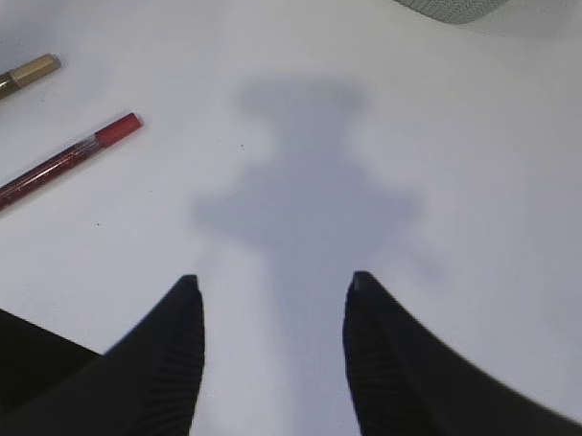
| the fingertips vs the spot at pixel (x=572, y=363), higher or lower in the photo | higher |
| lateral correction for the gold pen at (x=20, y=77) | left |
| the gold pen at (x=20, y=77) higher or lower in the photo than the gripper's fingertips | higher |
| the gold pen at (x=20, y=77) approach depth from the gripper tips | 26.4 centimeters |
